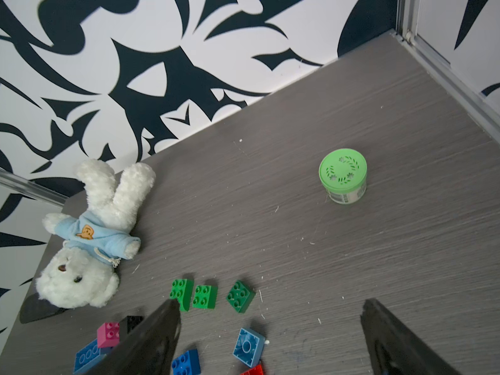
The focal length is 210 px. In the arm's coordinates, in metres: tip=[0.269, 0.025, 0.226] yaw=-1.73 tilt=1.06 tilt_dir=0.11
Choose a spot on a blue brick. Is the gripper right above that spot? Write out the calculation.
Blue brick: pixel (251, 341)
Going straight down, the gripper lands at: (349, 318)
Offset right in the picture ≈ -0.127 m
Offset up in the picture ≈ -0.027 m
Picture right, in the arm's axes = (cos(yaw), sin(yaw)) = (cos(-1.73), sin(-1.73)) = (-0.159, -0.987)
Picture up, in the arm's axes = (-sin(yaw), cos(yaw)) = (0.987, -0.159)
Move = offset right * picture right + offset up * picture up = -0.127 * (-0.159, -0.987) + (-0.027) * (0.987, -0.159) = (-0.006, 0.130) m
New position = tip + move = (0.269, 0.025) + (-0.006, 0.130) = (0.263, 0.155) m
Distance to move = sqrt((-0.006)^2 + 0.130^2) = 0.130 m
Lined up (within 0.02 m)? 0.130 >= 0.02, so no
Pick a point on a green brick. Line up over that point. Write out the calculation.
Green brick: pixel (239, 297)
Going straight down, the gripper lands at: (349, 318)
Offset right in the picture ≈ -0.155 m
Offset up in the picture ≈ 0.025 m
Picture right, in the arm's axes = (cos(yaw), sin(yaw)) = (cos(-1.73), sin(-1.73)) = (-0.159, -0.987)
Picture up, in the arm's axes = (-sin(yaw), cos(yaw)) = (0.987, -0.159)
Move = offset right * picture right + offset up * picture up = -0.155 * (-0.159, -0.987) + 0.025 * (0.987, -0.159) = (0.049, 0.149) m
New position = tip + move = (0.269, 0.025) + (0.049, 0.149) = (0.318, 0.174) m
Distance to move = sqrt(0.049^2 + 0.149^2) = 0.157 m
Lined up before moving (within 0.02 m)? 0.157 >= 0.02, so no
